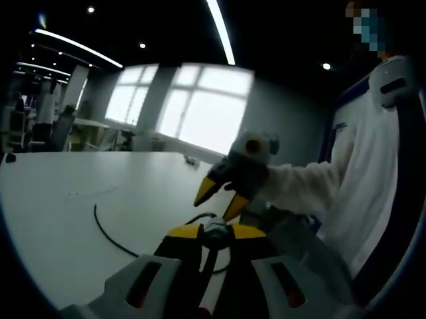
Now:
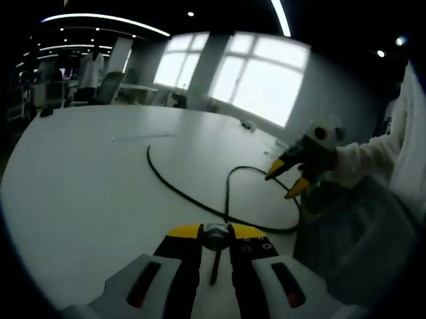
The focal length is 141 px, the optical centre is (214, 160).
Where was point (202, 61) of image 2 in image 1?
[149, 95]
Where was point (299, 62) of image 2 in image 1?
[242, 89]
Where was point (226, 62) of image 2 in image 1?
[172, 95]
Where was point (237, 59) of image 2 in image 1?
[182, 92]
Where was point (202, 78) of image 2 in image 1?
[149, 113]
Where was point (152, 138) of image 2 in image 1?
[99, 195]
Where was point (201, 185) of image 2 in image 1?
[139, 239]
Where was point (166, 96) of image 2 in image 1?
[116, 133]
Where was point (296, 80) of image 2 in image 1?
[240, 107]
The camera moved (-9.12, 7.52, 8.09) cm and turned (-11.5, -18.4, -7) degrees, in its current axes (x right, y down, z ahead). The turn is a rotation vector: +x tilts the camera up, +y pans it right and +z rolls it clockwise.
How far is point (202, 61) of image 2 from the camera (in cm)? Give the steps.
Match in image 1: (149, 95)
Lens distortion: too large to triangulate
Depth: about 257.1 cm
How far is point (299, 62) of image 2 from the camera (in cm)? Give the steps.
Match in image 1: (242, 89)
Lens distortion: too large to triangulate
Depth: about 162.9 cm
